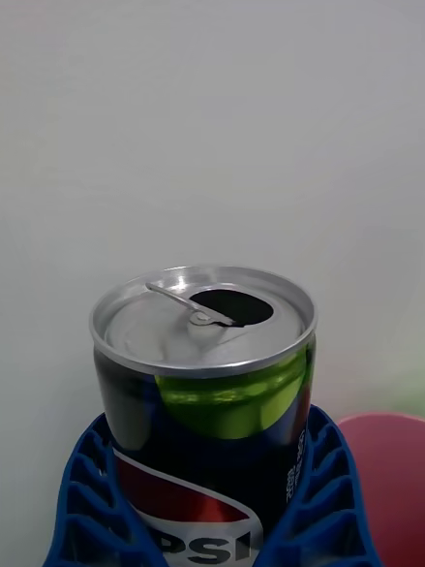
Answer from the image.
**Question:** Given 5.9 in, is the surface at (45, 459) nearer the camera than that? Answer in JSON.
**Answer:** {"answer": false}

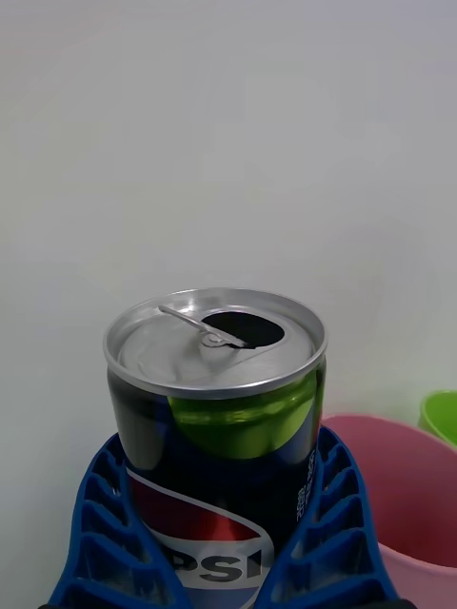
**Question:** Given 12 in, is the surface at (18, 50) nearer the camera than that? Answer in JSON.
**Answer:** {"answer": true}

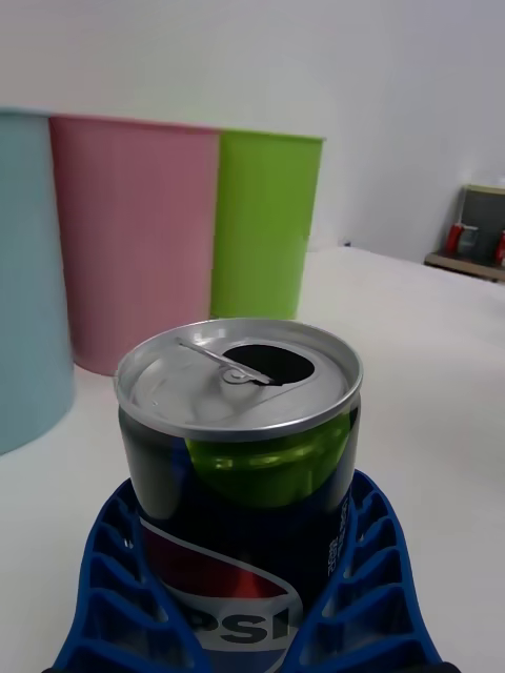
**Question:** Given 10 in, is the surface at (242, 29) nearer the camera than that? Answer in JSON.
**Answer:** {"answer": false}

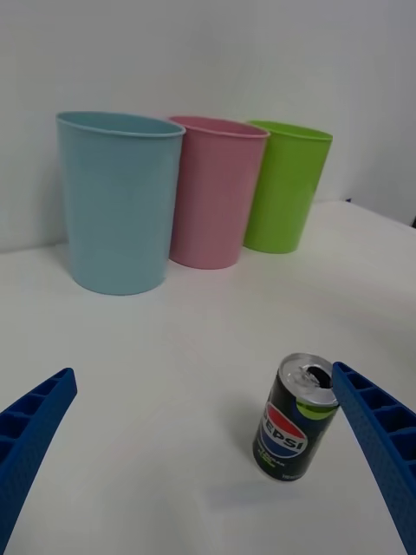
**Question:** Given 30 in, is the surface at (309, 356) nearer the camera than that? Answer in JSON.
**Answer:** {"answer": true}

